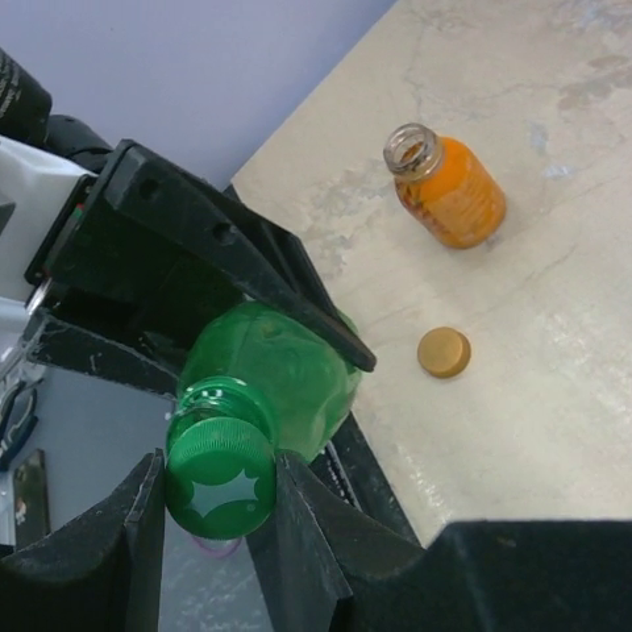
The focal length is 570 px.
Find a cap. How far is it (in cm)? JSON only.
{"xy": [223, 454], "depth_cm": 13.6}
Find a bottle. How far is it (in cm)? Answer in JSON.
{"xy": [452, 196], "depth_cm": 42.0}
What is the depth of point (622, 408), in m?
0.36
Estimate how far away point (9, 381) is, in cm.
94.7
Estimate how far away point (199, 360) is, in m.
0.20
